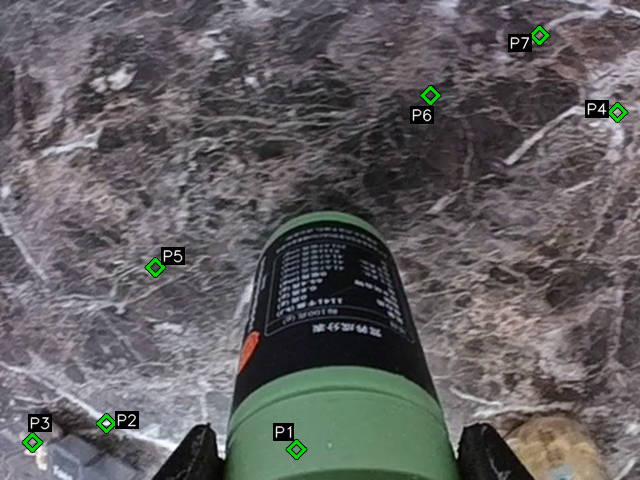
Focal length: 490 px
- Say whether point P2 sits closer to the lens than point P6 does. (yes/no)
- no
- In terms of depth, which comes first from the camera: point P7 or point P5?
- Closer: point P7
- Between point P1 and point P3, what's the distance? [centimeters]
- Best guess: 27.1 cm.
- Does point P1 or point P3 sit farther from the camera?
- That would be point P3.
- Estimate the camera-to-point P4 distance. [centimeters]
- I'd say 18.1 cm.
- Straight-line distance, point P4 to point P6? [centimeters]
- They're about 8.5 cm apart.
